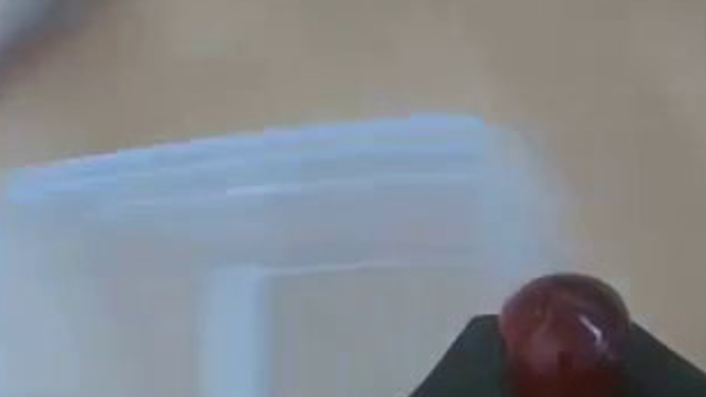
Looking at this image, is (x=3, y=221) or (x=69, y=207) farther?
(x=3, y=221)

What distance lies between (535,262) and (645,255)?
0.036 metres

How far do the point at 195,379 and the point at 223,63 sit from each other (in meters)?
0.127

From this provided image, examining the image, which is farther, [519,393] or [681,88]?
[681,88]

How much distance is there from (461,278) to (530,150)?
5.0 cm

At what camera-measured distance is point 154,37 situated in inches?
13.48

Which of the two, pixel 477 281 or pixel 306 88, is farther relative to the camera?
pixel 306 88

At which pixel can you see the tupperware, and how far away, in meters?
(278, 274), 0.285 meters

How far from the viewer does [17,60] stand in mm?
372

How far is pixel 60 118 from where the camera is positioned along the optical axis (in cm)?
35.7

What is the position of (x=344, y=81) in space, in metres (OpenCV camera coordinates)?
(-0.002, -0.044, 0.291)

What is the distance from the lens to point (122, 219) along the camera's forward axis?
257mm

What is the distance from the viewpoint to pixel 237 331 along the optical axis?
0.946ft

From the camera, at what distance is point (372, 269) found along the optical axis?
0.267 m

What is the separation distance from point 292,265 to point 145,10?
14.1 centimetres

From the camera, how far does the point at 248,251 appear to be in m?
0.278

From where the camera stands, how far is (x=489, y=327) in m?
0.099

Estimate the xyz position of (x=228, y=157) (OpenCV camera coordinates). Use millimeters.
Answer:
(-32, -11, 208)
